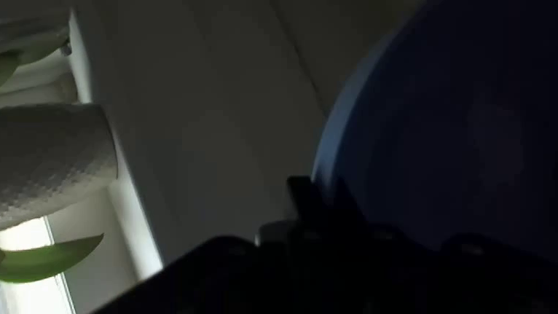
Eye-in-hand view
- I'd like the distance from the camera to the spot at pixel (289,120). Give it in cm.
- 43.0 cm
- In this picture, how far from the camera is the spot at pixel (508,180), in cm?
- 19.8 cm
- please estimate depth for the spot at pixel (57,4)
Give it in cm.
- 39.8 cm
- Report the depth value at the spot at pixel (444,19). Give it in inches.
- 6.4 in
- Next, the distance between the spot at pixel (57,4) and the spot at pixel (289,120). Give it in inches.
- 8.0 in
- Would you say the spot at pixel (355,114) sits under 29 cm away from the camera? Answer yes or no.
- yes
